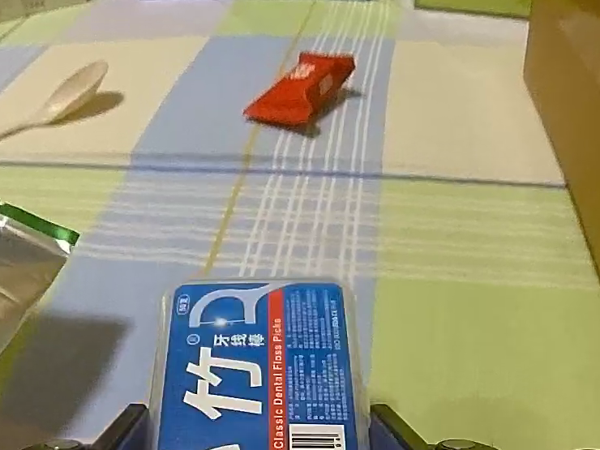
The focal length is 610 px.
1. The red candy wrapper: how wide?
1.2in
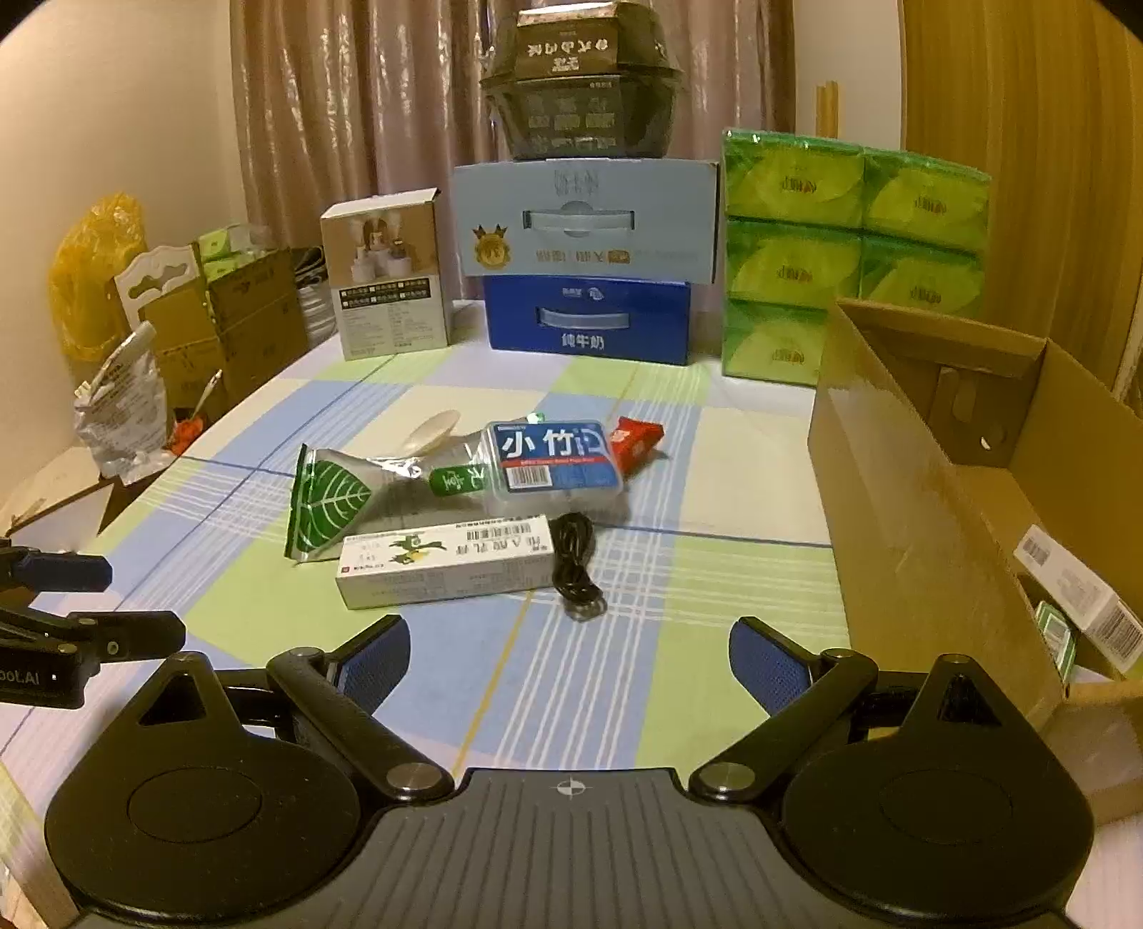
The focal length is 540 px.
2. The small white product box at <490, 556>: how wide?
1.7in
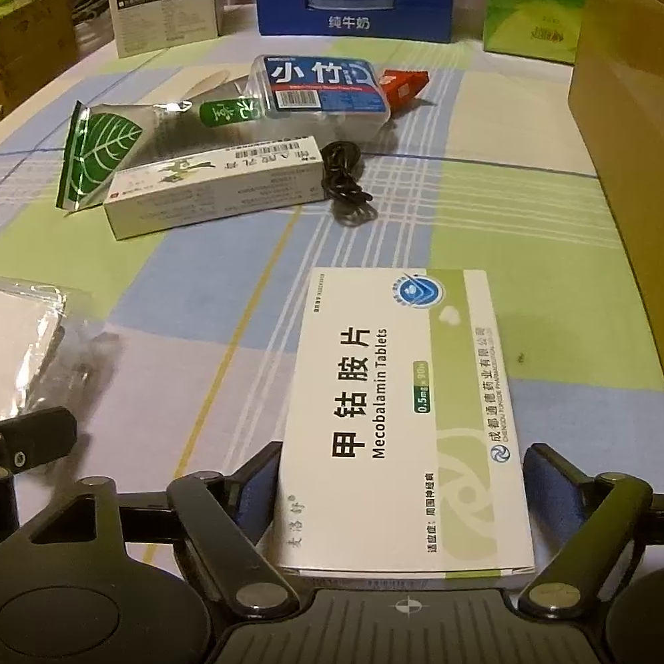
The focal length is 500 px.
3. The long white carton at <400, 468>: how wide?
2.4in
